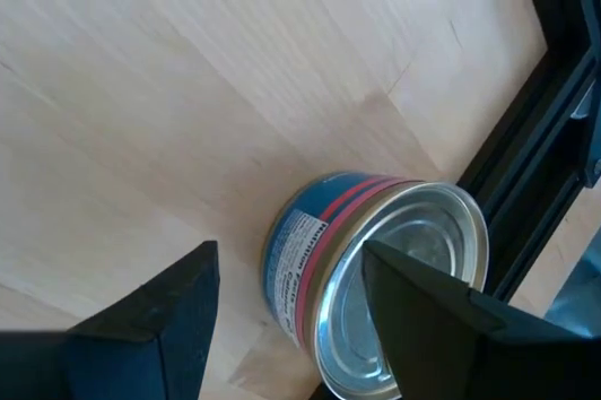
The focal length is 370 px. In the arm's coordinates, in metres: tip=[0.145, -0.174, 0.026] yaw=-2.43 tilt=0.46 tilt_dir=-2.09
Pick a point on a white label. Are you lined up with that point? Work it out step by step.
White label: at (307, 227)
Where the gripper would land: (237, 229)
Error right in the image ≈ 0.020 m
Error up in the image ≈ 0.004 m
Image right, in the arm's axes = (cos(yaw), sin(yaw)) = (cos(-2.43), sin(-2.43)) = (-0.757, -0.653)
Image up, in the arm's axes = (-sin(yaw), cos(yaw)) = (0.653, -0.757)
Move = error right * image right + error up * image up = 0.020 * (-0.757, -0.653) + 0.004 * (0.653, -0.757) = (-0.013, -0.016) m
Target = tip + move = (0.145, -0.174) + (-0.013, -0.016) = (0.132, -0.190) m
Distance to move = sqrt((-0.013)^2 + (-0.016)^2) = 0.021 m
Lined up (within 0.02 m)? 0.021 >= 0.02, so no
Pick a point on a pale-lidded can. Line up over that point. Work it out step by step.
Pale-lidded can: at (353, 208)
Where the gripper would land: (237, 229)
Error right in the image ≈ 0.030 m
Error up in the image ≈ 0.012 m
Image right, in the arm's axes = (cos(yaw), sin(yaw)) = (cos(-2.43), sin(-2.43)) = (-0.757, -0.653)
Image up, in the arm's axes = (-sin(yaw), cos(yaw)) = (0.653, -0.757)
Move = error right * image right + error up * image up = 0.030 * (-0.757, -0.653) + 0.012 * (0.653, -0.757) = (-0.015, -0.029) m
Target = tip + move = (0.145, -0.174) + (-0.015, -0.029) = (0.130, -0.203) m
Distance to move = sqrt((-0.015)^2 + (-0.029)^2) = 0.033 m
Lined up before moving (within 0.02 m)? 0.033 >= 0.02, so no
